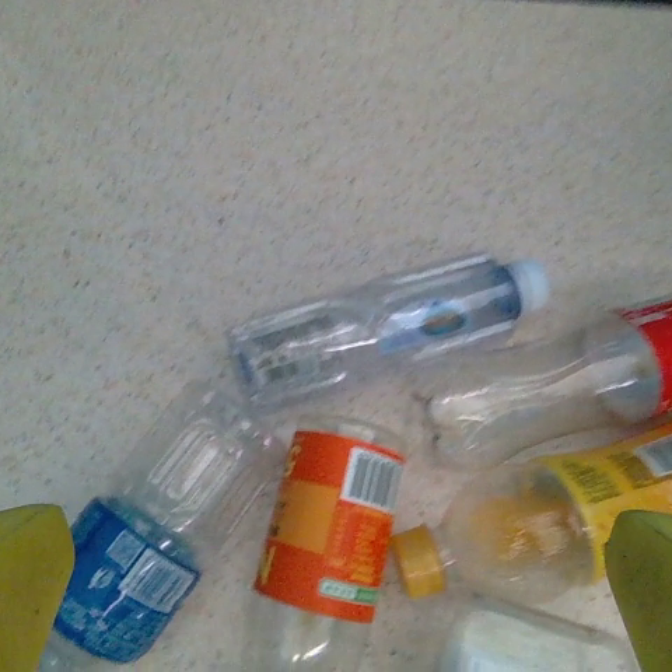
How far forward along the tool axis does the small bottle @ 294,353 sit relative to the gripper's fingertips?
About 17.3 cm
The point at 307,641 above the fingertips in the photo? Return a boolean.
False
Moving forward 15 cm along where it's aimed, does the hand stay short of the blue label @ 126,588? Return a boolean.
False
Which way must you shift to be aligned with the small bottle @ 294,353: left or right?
Left
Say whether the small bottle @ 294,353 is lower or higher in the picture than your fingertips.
Higher
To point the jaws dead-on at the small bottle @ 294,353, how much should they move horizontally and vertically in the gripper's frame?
Left: 2.2 cm and down: 6.0 cm
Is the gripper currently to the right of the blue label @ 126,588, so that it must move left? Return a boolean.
True
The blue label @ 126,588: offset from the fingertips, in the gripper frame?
Left: 8.8 cm, down: 12.5 cm and forward: 8.5 cm
